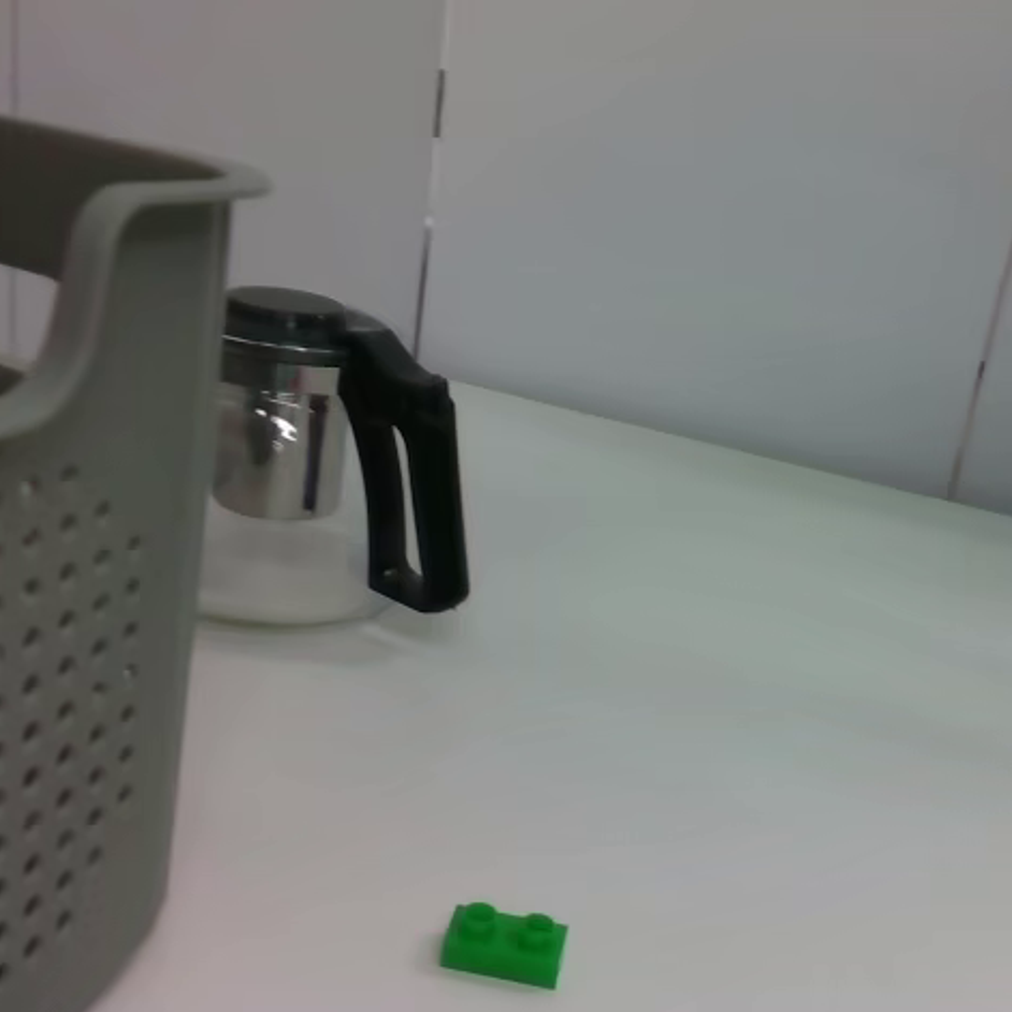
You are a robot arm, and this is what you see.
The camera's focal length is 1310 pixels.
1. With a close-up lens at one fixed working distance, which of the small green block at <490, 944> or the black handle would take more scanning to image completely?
The black handle
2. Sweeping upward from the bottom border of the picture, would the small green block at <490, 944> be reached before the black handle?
Yes
